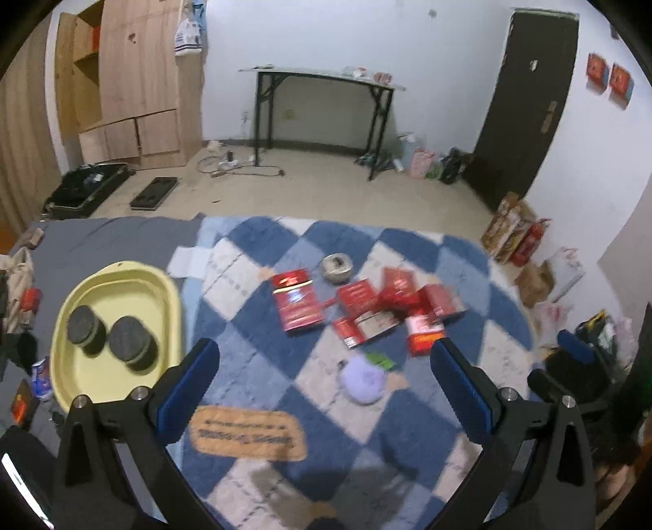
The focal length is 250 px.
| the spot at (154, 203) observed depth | 123 cm |
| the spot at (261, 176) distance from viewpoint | 162 cm |
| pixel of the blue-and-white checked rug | (261, 245) |
